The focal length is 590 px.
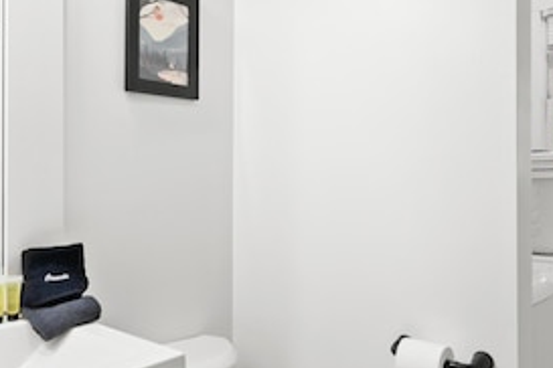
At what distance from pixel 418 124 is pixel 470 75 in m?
0.18

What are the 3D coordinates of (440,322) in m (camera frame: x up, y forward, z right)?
(-0.37, 1.58, 0.43)

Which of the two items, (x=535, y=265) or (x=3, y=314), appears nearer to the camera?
(x=3, y=314)

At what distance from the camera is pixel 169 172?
186 cm

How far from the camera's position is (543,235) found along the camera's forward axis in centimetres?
220

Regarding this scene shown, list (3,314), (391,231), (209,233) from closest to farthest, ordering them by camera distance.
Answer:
(3,314) < (391,231) < (209,233)

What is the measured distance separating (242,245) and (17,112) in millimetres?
894

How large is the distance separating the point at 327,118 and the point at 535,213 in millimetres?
890

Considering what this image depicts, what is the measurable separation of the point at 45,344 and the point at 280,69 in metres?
1.11

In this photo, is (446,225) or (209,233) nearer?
(446,225)

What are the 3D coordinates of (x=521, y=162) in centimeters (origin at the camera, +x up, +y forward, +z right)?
(5, 148, 58)

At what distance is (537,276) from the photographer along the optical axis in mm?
1930

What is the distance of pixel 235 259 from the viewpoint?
2087 millimetres

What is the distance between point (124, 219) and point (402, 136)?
2.72 feet

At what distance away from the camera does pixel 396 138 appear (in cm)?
167

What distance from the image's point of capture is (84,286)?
1.49m

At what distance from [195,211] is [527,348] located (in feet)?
3.45

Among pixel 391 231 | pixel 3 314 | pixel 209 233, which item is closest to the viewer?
pixel 3 314

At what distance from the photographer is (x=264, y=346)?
200 centimetres

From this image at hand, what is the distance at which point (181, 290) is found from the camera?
6.24 feet

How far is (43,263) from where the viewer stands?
4.75 ft

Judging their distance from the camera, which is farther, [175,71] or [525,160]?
[175,71]

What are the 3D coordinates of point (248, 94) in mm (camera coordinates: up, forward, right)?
(303, 2046, -102)
